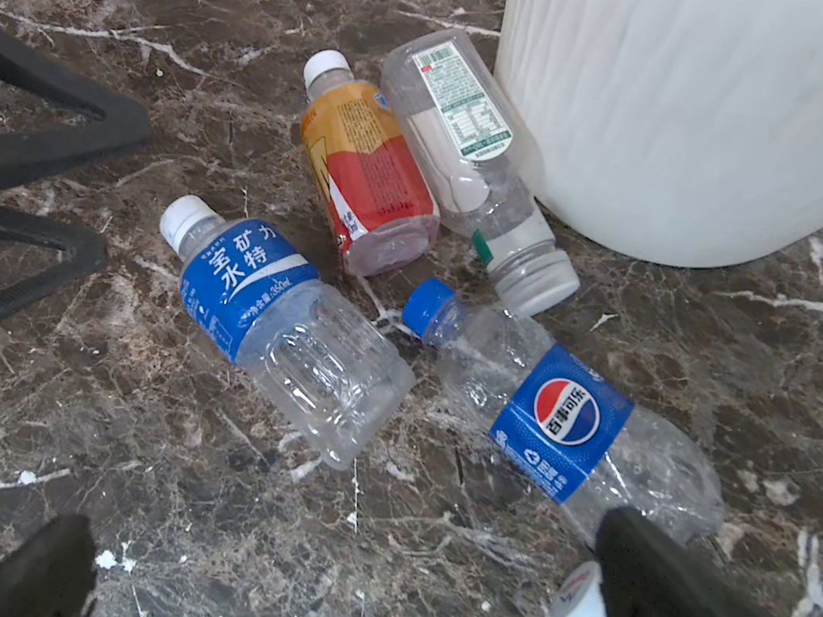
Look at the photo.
> The blue label near (561, 422), relative to the gripper: left side or right side?
a. right
b. left
a. right
> how far is the white cap near (576, 609) off the gripper centerline, left or right?
a. 3.8 inches to the left
b. 3.8 inches to the right
b. 3.8 inches to the right
> I need to line up with the white-green label near (478, 126). How far sideways?
a. 3.0 inches to the left
b. 3.0 inches to the right
b. 3.0 inches to the right
> Tell me the distance between the camera and the white-green label near (478, 126).
a. 22.4 inches
b. 5.6 inches
c. 2.8 inches
d. 11.3 inches
d. 11.3 inches
> What forward distance along the gripper's pointing direction separates the fingertips from the blue label near (561, 422)?
a. 4.2 inches
b. 37.4 inches
c. 8.7 inches
d. 18.1 inches
a. 4.2 inches
> Tell me whether the jaws would still fall short of the white cap near (576, 609) once pushed 1 inch along their axis.
a. No
b. Yes
b. Yes
